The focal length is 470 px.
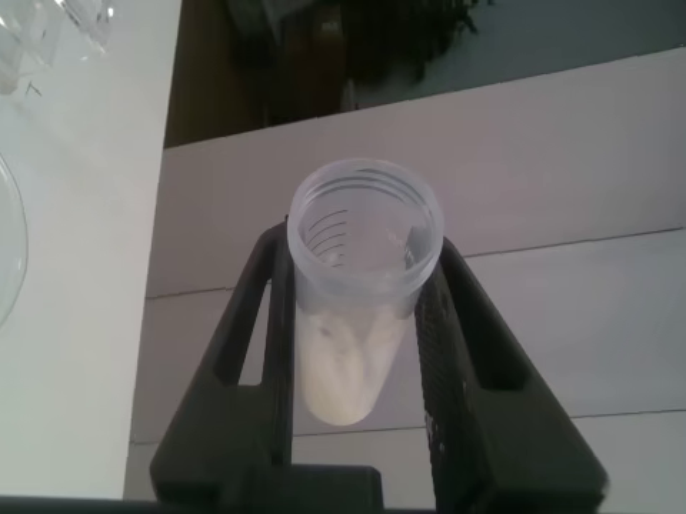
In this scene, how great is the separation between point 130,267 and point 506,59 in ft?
9.920

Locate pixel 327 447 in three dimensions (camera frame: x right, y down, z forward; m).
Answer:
(-0.034, 0.418, 1.010)

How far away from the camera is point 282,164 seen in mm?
1166

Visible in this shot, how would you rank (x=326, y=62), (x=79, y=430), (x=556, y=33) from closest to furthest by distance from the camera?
(x=79, y=430) < (x=556, y=33) < (x=326, y=62)

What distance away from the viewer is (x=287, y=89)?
3448 mm

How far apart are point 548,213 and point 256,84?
2.822 metres

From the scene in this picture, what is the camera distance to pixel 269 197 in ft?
3.913

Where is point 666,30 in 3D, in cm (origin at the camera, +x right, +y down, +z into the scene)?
(180.0, -126.2, 269.4)

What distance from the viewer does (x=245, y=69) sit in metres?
3.417

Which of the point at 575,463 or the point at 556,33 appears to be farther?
the point at 556,33

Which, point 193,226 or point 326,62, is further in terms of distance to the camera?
point 326,62

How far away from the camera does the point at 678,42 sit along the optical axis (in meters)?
2.644

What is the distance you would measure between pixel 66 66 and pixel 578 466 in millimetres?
387

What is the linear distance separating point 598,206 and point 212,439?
1.245 metres

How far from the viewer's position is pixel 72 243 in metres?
0.303

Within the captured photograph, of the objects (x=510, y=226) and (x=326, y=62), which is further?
(x=326, y=62)

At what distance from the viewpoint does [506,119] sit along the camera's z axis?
1090 millimetres

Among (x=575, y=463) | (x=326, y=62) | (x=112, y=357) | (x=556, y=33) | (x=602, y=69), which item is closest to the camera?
(x=575, y=463)

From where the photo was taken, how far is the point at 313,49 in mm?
3331

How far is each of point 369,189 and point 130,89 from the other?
1.206 ft

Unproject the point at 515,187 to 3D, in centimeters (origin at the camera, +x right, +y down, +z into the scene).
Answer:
(40.9, -16.5, 113.5)

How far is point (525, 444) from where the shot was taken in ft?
0.228

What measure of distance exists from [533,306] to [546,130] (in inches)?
16.06
